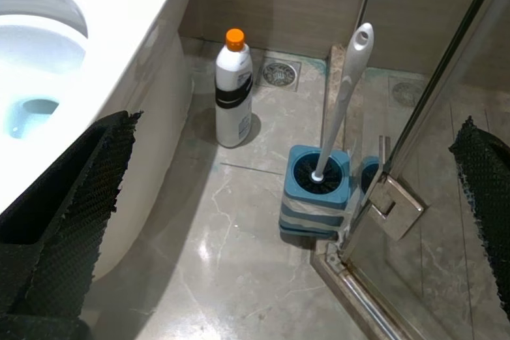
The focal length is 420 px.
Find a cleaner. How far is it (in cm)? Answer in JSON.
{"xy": [233, 91], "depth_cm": 74.9}
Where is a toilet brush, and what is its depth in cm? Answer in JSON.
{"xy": [344, 91], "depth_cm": 49.7}
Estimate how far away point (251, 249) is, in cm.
75.8
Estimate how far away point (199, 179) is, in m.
0.827
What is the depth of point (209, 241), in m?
0.763
